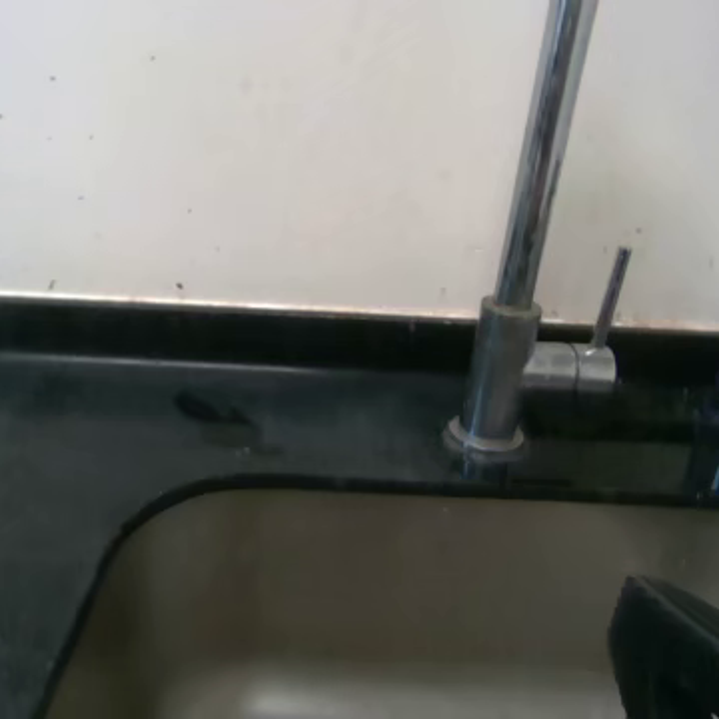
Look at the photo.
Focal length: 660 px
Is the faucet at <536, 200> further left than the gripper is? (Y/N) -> N.
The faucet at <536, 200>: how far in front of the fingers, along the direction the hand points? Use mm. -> 304
